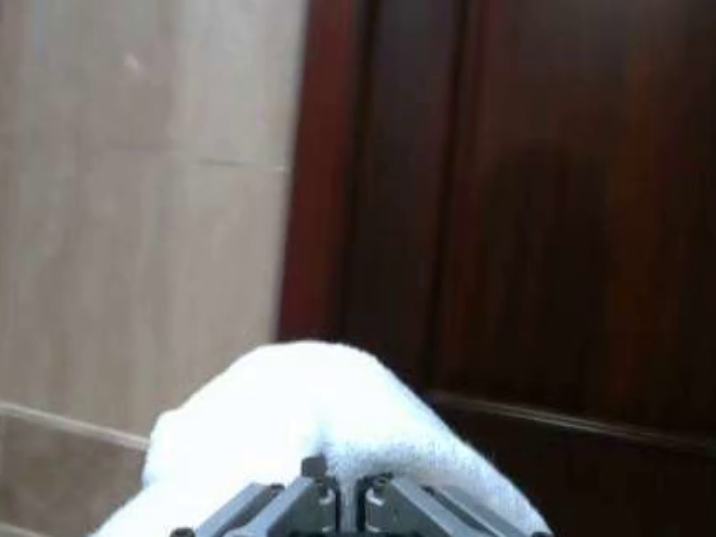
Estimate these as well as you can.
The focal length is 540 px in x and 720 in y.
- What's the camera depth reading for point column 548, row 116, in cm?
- Approx. 76.2 cm.
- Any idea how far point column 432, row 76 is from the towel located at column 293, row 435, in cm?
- Approx. 65.1 cm.
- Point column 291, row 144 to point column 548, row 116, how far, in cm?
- Approx. 35.3 cm.
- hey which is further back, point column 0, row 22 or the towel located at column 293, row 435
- Point column 0, row 22.
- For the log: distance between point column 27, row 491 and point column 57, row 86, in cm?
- Approx. 42.0 cm.
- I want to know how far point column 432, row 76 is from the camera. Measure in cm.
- Approx. 77.9 cm.
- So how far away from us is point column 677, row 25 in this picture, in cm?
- Approx. 75.2 cm.
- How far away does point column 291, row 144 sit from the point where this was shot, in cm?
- Approx. 69.6 cm.
